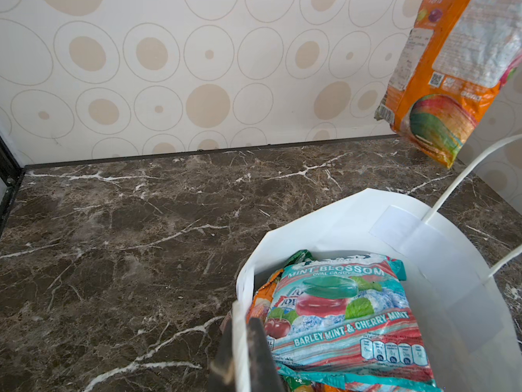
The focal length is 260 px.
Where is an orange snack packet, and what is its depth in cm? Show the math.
Position in the image: (477, 29)
Opposite edges: (421, 4), (513, 69)
Apparent size = √((513 - 421)² + (69 - 4)²) = 113 px
Physical size ≈ 10.1 cm
Depth = focal length × physical size / apparent size = 260 × 10.1 / 113 = 23.2 cm
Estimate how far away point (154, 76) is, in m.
0.533
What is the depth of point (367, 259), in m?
0.269
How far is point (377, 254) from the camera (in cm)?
27.6
